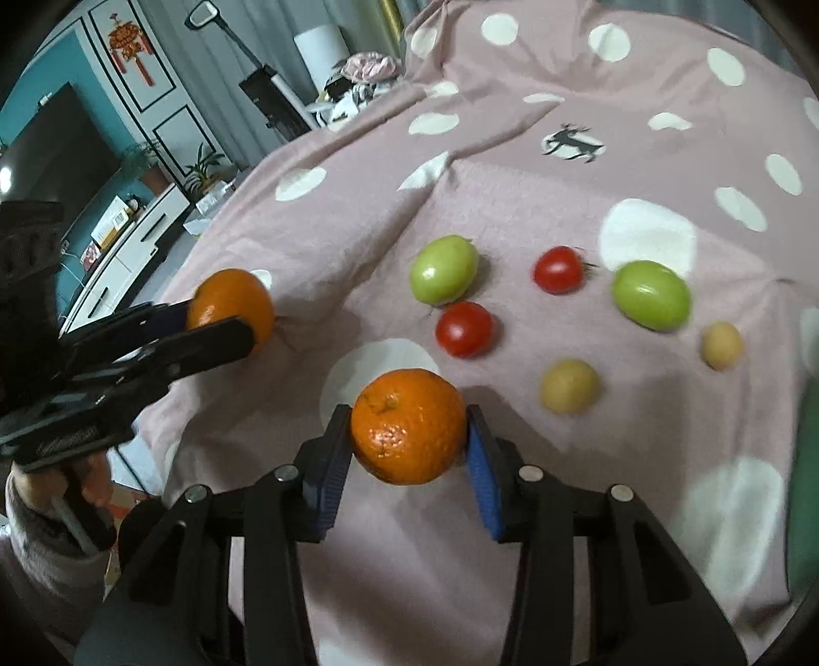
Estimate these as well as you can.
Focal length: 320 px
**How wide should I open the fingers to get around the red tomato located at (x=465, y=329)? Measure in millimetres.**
29 millimetres

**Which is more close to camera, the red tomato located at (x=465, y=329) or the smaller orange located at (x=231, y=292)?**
the smaller orange

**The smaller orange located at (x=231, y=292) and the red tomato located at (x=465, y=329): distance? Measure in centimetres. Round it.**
11 centimetres

